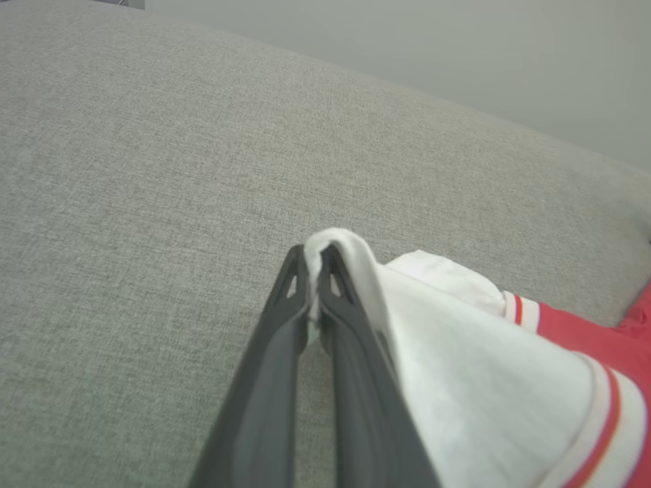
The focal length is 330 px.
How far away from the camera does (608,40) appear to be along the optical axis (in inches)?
20.96

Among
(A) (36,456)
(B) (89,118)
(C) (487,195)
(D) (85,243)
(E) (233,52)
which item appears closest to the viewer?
(A) (36,456)

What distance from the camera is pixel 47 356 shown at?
109mm

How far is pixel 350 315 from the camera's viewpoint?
0.257ft

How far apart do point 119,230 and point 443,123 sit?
28.1cm

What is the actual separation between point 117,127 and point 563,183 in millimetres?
347

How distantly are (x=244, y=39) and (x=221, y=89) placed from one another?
12.3 cm

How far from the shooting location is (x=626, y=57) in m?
0.550

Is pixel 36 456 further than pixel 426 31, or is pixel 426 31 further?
pixel 426 31

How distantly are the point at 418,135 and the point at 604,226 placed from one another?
0.160 metres

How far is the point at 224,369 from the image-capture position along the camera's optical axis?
125 millimetres

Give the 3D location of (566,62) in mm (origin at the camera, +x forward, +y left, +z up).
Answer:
(561, -407, 308)

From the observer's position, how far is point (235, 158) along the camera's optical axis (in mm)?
191

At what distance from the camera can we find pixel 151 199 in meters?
0.158

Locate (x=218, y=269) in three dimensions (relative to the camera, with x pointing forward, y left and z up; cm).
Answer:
(14.6, 4.8, -1.1)

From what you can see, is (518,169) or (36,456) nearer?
(36,456)

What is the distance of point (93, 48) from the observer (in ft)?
0.753

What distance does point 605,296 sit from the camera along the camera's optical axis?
21.2 cm

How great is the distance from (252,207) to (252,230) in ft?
0.049

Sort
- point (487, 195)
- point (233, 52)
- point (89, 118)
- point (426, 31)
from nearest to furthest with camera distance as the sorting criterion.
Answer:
point (89, 118)
point (487, 195)
point (233, 52)
point (426, 31)

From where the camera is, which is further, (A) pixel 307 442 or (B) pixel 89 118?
(B) pixel 89 118

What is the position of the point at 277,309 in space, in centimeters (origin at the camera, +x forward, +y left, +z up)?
(7.7, 1.1, -1.5)

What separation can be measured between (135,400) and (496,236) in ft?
0.695
